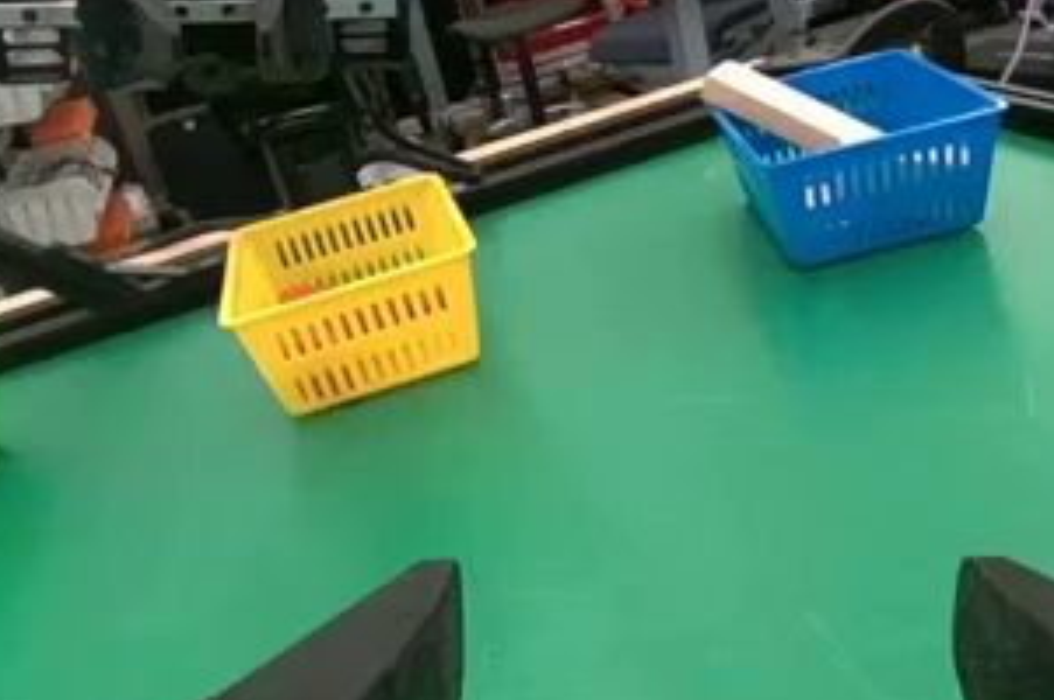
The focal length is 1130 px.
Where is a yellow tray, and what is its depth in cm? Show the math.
Location: (348, 299)
Endpoints: (237, 332), (471, 260)
Size in pixels = √((471 − 237)² + (332 − 260)²) = 245 px
Actual size ≈ 10.1 cm
Distance from the camera = focal length × actual size ÷ size in pixels = 1130 × 10.1 ÷ 245 = 46.6 cm
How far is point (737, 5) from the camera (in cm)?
289.6
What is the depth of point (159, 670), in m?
0.371
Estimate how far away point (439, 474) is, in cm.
44.8
